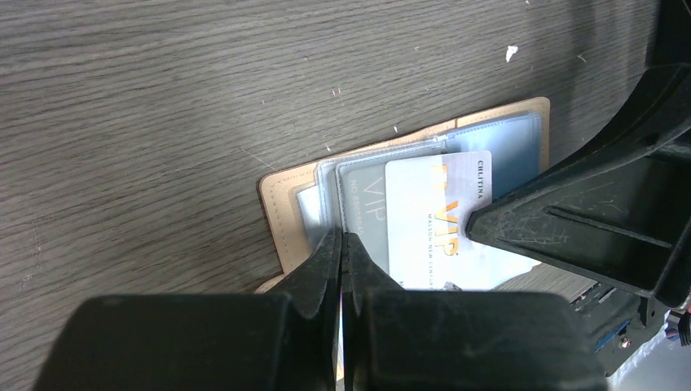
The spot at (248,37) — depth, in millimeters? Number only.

123

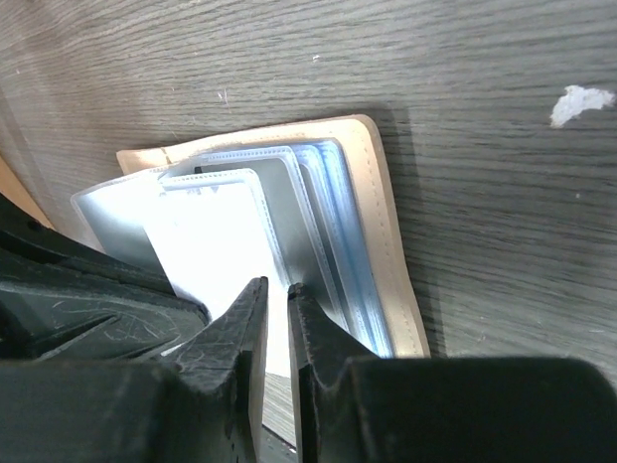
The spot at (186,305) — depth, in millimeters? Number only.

179

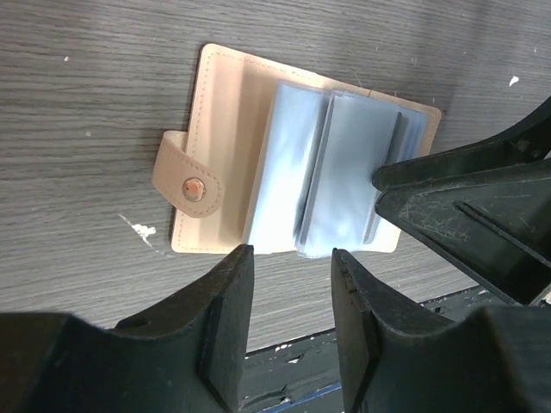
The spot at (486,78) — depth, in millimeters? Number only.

256

